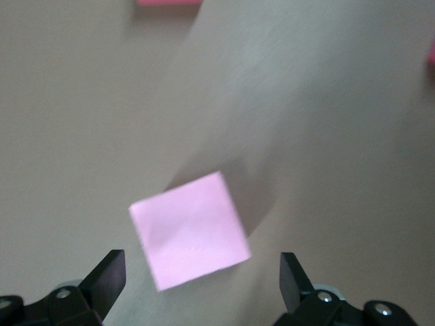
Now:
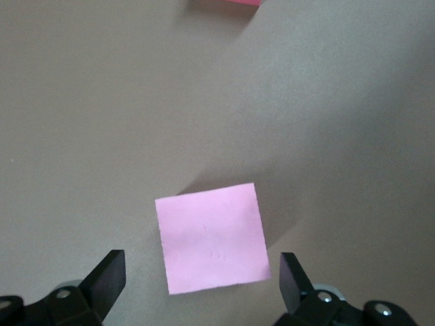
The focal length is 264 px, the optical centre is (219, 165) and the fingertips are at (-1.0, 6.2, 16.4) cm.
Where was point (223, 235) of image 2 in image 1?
[198, 227]
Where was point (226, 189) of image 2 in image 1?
[193, 184]
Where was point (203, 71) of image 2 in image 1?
[161, 74]
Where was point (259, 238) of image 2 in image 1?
[231, 224]
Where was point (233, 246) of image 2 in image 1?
[209, 236]
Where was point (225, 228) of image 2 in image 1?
[200, 220]
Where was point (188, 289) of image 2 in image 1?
[175, 283]
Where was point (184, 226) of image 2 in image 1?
[162, 224]
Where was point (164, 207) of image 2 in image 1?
[140, 210]
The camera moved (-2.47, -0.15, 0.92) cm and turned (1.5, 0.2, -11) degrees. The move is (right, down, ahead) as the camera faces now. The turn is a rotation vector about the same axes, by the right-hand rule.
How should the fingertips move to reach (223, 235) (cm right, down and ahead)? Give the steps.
Match in image 1: (198, 227)
Lens distortion: small
With the camera's turn undone = (198, 227) rotated by (-1.5, -0.2, 11) degrees = (185, 229)
Parallax in x = 185 − 223 = -38 px
Pixels from centre = 185 − 219 = -34 px
Depth = (focal length × move right − pixels from centre × move ahead) ÷ parallax = (264 × (-2.47) − (-34) × 0.92) ÷ (-38) = (-652.08 − (-31.28)) ÷ (-38) = -620.8 ÷ (-38) = 16.3 cm
Right of the camera = (x − centre x) × depth ÷ focal length = (223 − 219) × 16.3 ÷ 264 = 0.2 cm
Down from the camera = (y − centre y) × depth ÷ focal length = (235 − 165) × 16.3 ÷ 264 = 4.3 cm
Offset = (right, down, depth) − fingertips = (0.2, 4.3, 16.3) − (-1.0, 6.2, 16.4) = (1.2, -1.9, -0.1) cm
If I closed now, would that point be between the fingertips? no
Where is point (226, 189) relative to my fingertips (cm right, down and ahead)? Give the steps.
Match in image 1: (193, 184)
Lens distortion: small
With the camera's turn undone = (193, 184) rotated by (-1.5, -0.2, 11) degrees = (188, 186)
Parallax in x = 188 − 226 = -38 px
Pixels from centre = 188 − 219 = -31 px
Depth = (focal length × move right − pixels from centre × move ahead) ÷ parallax = (264 × (-2.47) − (-31) × 0.92) ÷ (-38) = (-652.08 − (-28.52)) ÷ (-38) = -623.56 ÷ (-38) = 16.4 cm
Right of the camera = (x − centre x) × depth ÷ focal length = (226 − 219) × 16.4 ÷ 264 = 0.4 cm
Down from the camera = (y − centre y) × depth ÷ focal length = (189 − 165) × 16.4 ÷ 264 = 1.5 cm
Offset = (right, down, depth) − fingertips = (0.4, 1.5, 16.4) − (-1.0, 6.2, 16.4) = (1.4, -4.7, 0.0) cm
If I closed now, would that point be between the fingertips? no
